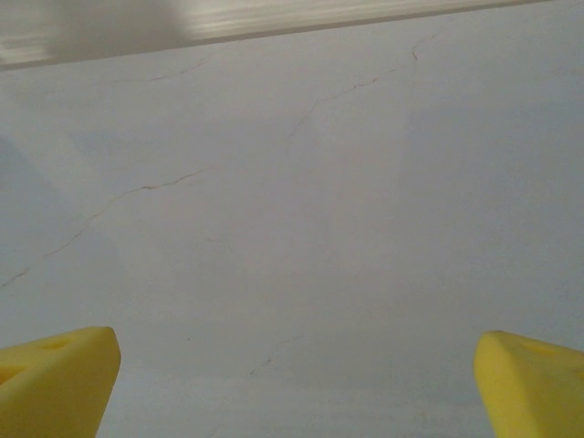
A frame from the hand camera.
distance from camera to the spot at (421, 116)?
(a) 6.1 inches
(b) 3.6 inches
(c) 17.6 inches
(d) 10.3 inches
(d)
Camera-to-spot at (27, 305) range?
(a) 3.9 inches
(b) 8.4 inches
(b)
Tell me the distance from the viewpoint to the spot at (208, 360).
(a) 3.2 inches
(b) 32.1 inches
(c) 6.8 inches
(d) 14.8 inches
(c)
